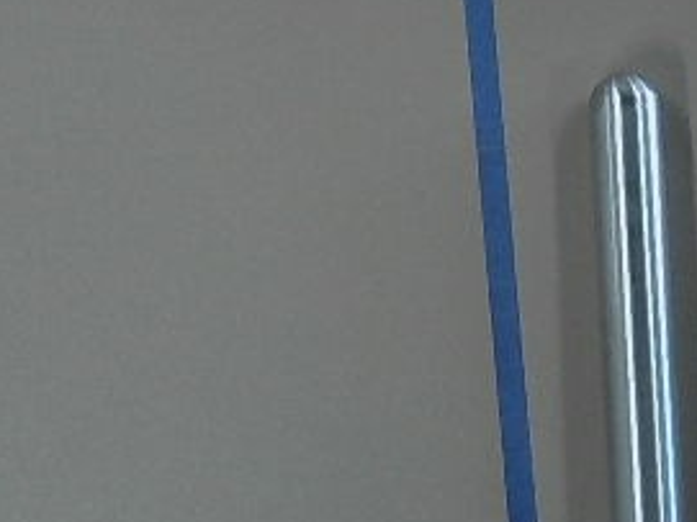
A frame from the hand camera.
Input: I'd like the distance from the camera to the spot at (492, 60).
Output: Approx. 40.6 centimetres
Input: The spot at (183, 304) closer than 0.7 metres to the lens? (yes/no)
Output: Yes
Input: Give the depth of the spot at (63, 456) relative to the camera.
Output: Approx. 43.6 centimetres
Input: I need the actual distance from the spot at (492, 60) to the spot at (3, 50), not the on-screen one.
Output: Approx. 17.0 centimetres
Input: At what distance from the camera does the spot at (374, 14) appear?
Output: Approx. 41.0 centimetres
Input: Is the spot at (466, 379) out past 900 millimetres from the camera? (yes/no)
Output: No
